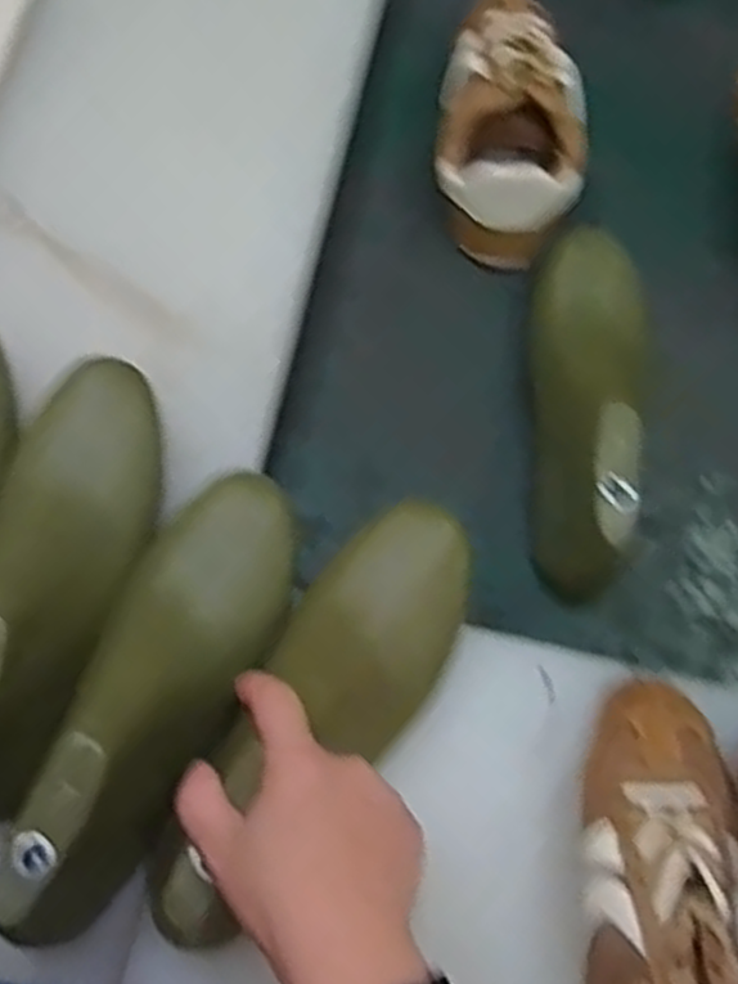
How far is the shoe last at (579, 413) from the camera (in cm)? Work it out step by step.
Edges: (584, 225), (584, 601)
Physical size ≈ 22.6 cm
Size in pixels = 601 − 225 = 376 px
Focal length ≈ 1010 px
Depth = focal length × physical size / size in pixels = 1010 × 22.6 / 376 = 60.7 cm
